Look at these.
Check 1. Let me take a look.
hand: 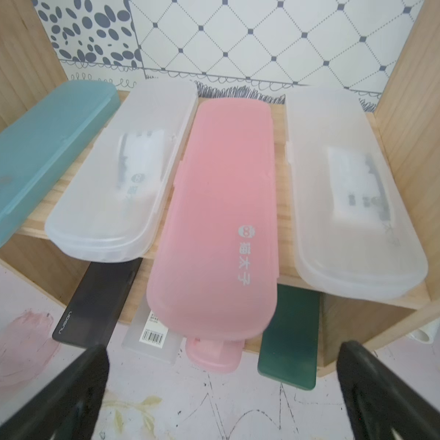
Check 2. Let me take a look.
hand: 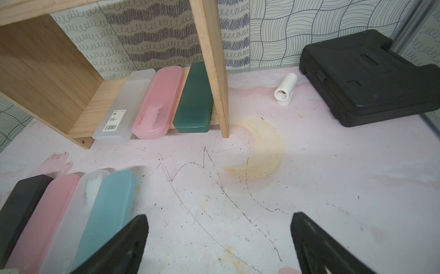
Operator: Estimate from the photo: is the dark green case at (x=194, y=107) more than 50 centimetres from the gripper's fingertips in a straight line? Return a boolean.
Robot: False
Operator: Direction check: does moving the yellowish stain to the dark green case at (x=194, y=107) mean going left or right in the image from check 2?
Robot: left
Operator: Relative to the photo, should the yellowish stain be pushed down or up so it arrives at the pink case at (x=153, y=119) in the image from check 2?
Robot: up
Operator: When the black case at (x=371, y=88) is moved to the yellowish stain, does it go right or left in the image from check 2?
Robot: left
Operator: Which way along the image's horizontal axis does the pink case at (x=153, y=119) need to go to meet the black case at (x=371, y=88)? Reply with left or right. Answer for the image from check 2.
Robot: right
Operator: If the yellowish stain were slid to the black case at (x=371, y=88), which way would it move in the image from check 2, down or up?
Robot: up
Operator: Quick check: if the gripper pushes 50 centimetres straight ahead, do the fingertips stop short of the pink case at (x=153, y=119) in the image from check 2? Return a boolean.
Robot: False
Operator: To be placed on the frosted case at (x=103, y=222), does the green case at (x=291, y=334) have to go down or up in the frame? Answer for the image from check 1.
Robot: up
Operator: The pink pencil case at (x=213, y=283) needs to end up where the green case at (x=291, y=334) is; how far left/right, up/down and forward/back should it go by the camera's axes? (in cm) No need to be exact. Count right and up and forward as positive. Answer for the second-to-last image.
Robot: [10, -11, 17]
